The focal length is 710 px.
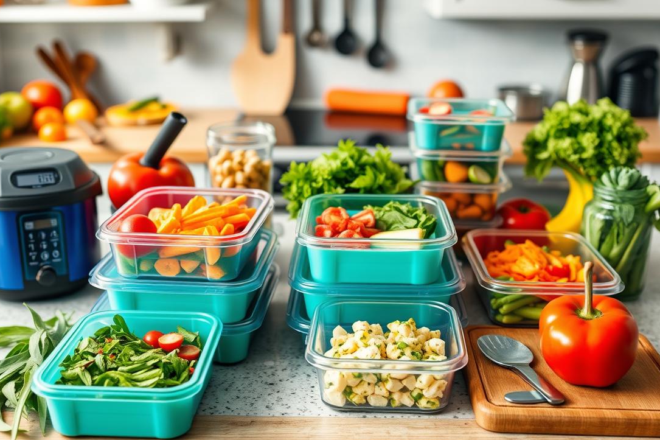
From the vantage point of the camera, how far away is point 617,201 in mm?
1348

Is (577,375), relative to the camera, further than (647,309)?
No

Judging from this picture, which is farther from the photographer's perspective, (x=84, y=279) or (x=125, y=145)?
(x=125, y=145)

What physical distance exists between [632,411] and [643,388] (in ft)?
0.28

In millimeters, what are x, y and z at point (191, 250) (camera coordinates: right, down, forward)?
(-224, 49, 1138)

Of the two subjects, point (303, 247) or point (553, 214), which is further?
point (553, 214)

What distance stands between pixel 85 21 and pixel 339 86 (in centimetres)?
114

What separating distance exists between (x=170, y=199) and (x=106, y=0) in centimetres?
170

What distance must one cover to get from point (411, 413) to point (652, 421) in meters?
0.33

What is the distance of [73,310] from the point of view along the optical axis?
1.35 meters

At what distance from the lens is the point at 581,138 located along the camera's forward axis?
1552 millimetres

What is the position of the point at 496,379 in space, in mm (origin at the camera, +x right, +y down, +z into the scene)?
(255, 244, 1085)

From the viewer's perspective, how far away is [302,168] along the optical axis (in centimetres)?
146

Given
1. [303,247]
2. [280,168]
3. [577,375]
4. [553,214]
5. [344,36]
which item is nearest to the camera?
[577,375]

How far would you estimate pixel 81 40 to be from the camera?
10.2ft

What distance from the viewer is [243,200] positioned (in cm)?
133

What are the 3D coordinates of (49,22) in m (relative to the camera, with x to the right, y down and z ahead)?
(-1.23, -0.86, 3.08)

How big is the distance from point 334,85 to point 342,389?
2.35 m

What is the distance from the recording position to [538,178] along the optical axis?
1.64 meters

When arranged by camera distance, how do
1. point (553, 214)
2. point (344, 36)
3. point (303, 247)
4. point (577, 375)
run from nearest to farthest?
point (577, 375) < point (303, 247) < point (553, 214) < point (344, 36)

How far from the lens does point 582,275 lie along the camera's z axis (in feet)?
4.24

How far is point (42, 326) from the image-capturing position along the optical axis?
1211mm

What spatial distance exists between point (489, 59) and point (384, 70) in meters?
0.47
